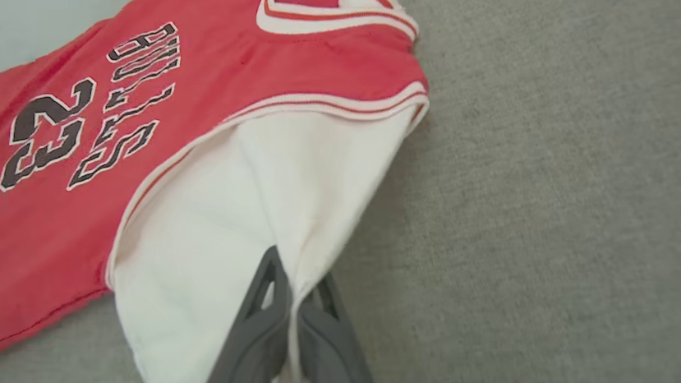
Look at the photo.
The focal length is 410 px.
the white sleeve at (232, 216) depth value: 13.8 centimeters
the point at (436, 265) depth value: 15.3 centimeters
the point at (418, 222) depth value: 16.2 centimeters
